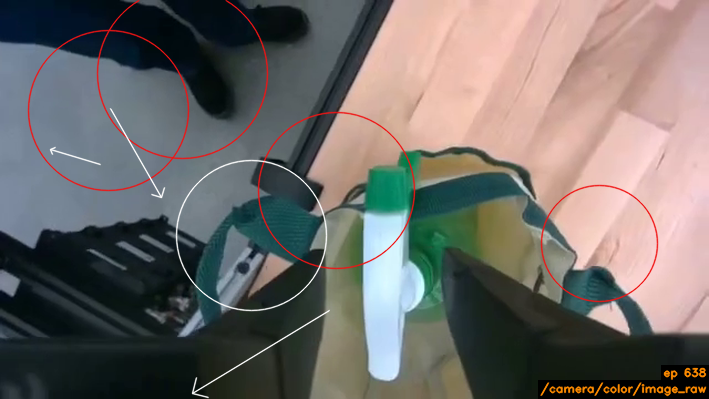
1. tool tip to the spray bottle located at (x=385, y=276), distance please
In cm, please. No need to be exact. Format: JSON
{"estimate_cm": 1}
